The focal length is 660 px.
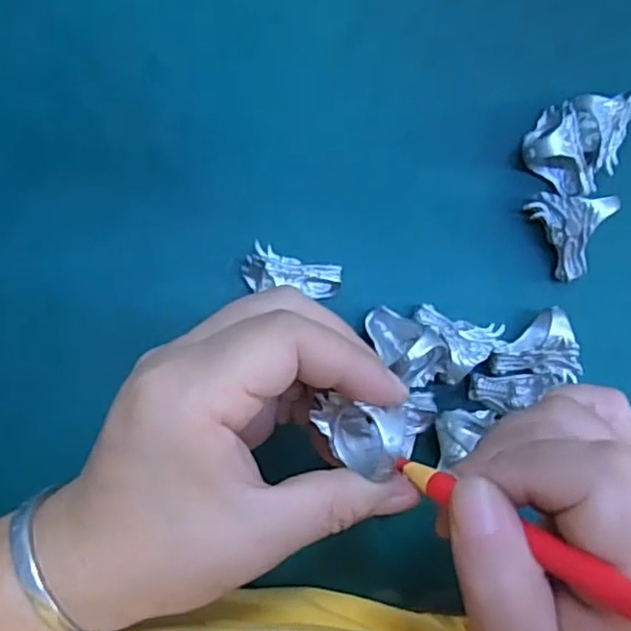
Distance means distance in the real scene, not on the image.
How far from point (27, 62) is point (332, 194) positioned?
0.13 m

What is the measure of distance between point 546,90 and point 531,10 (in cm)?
3.5

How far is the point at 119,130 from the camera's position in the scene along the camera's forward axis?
0.948 ft

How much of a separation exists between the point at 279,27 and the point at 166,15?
46 mm

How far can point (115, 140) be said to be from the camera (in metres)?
0.29

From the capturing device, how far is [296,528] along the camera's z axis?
7.38 inches

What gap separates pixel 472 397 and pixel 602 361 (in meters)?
0.07

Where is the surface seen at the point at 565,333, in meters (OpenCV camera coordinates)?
(0.105, 0.009, 0.276)

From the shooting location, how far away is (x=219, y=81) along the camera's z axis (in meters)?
0.29

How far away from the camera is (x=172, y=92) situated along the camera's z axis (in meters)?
0.29

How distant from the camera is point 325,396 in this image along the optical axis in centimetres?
20.6

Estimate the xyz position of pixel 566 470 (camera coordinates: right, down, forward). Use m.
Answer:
(0.063, 0.039, 0.159)

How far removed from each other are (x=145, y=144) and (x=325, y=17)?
93mm

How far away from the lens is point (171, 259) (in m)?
0.29

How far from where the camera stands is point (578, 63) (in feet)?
1.02

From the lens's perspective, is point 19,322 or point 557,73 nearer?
point 19,322

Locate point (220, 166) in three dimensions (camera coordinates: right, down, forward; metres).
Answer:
(-0.039, -0.060, 0.292)

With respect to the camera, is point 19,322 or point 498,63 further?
point 498,63

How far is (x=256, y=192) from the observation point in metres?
0.29

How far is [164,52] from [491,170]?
0.15 m
